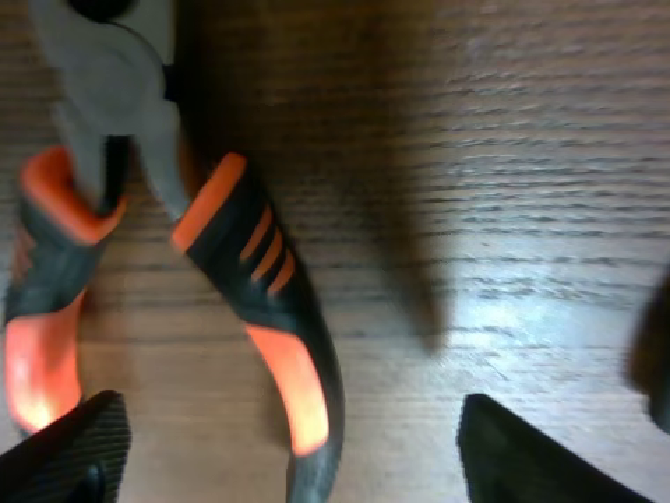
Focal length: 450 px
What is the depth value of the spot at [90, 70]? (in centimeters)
About 6.5cm from the camera.
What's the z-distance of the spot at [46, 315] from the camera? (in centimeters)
About 8.3cm.
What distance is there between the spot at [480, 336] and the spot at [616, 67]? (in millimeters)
59mm
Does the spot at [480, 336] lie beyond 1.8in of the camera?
Yes.
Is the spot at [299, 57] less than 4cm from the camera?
No.
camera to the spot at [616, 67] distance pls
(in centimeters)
About 8.0cm.
